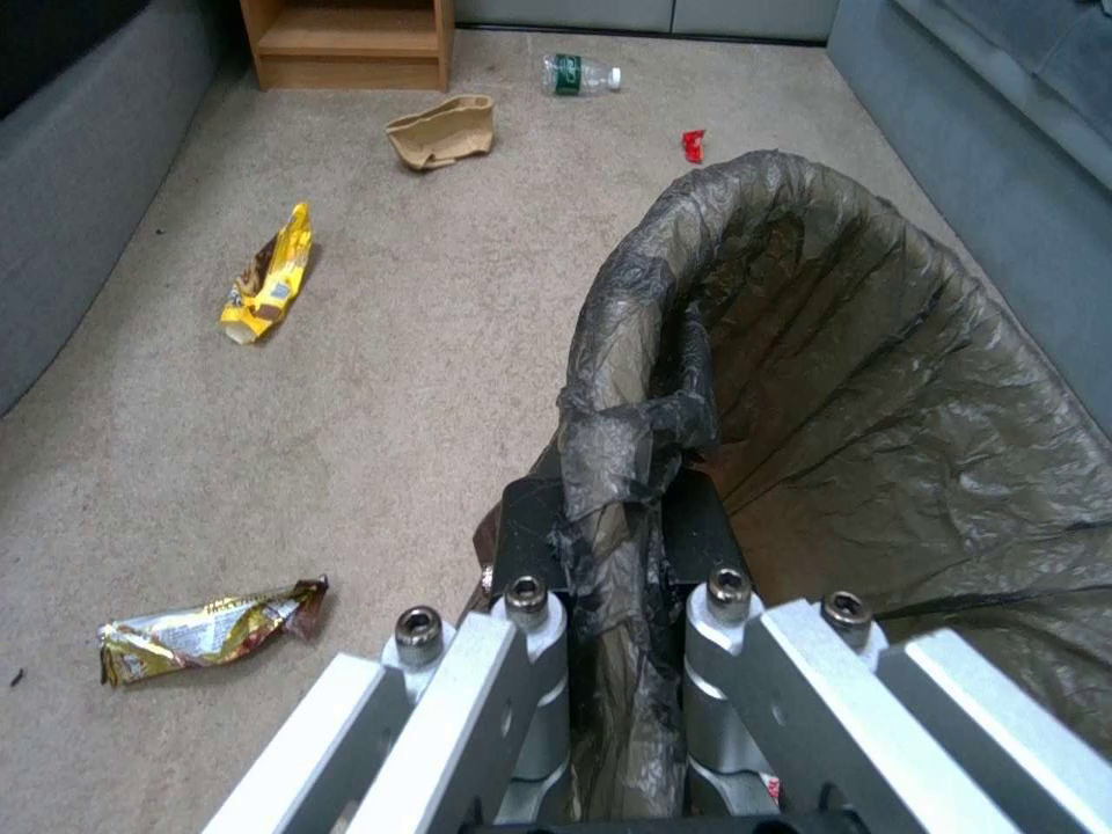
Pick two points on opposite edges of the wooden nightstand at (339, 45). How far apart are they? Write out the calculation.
Physical size ≈ 41.4 cm
Opposite edges: (250, 45), (452, 45)
Size in pixels = 452 - 250 = 202 px
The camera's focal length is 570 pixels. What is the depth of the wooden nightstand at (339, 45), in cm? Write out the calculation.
Distance from the camera = focal length × physical size / size in pixels = 570 × 41.4 / 202 = 116.8 cm
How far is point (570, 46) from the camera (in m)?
1.41
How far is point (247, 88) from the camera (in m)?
1.20
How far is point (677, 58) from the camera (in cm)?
140.6
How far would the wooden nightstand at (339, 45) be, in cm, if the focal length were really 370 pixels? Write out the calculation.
Distance from the camera = focal length × physical size / size in pixels = 370 × 41.4 / 202 = 75.8 cm
